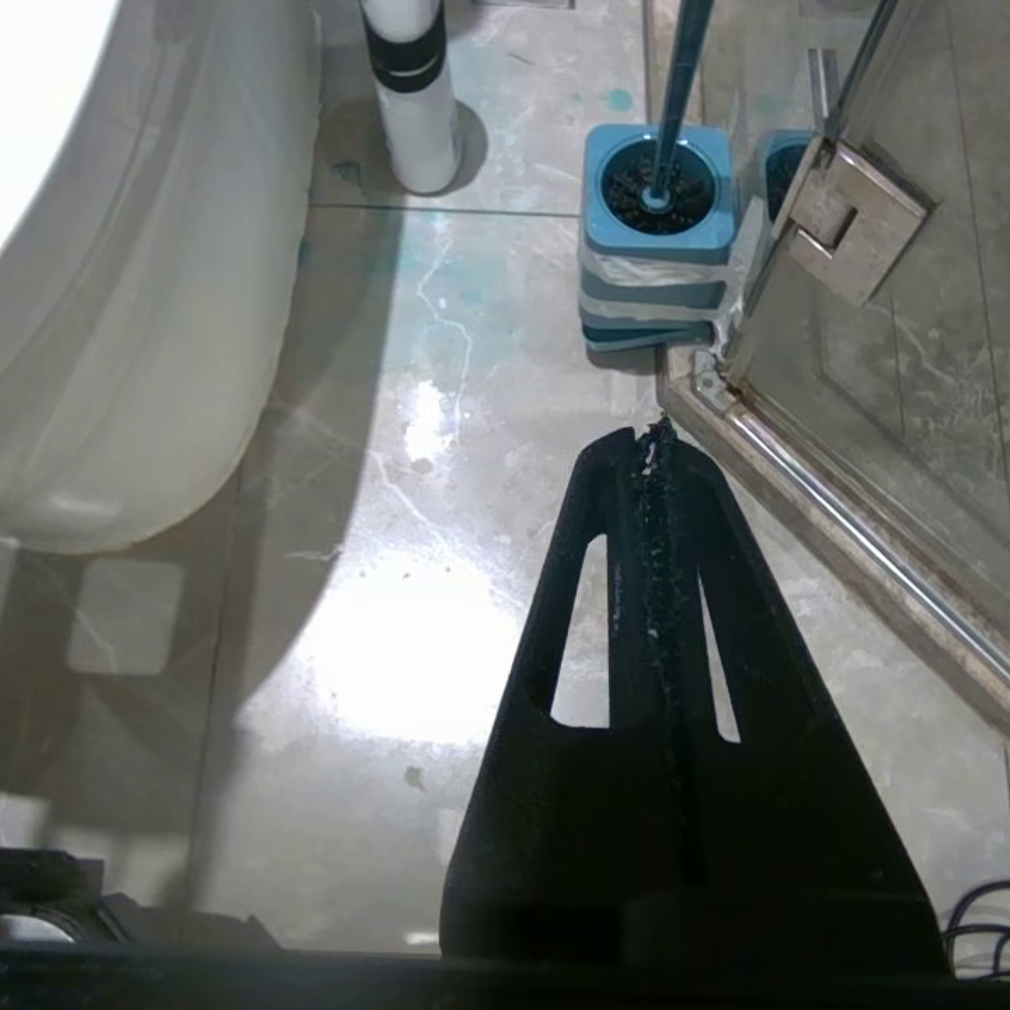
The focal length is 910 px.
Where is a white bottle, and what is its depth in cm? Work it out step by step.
Position in the image: (411, 96)
Opposite edges: (379, 99), (452, 88)
Apparent span = sqrt((452 - 379)^2 + (99 - 88)^2) = 74 px
Real span: about 5.5 cm
Depth = focal length * real span / apparent span = 910 * 5.5 / 74 = 67.6 cm
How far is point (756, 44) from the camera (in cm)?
51.0
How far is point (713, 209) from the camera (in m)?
0.571
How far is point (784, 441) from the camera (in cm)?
65.4
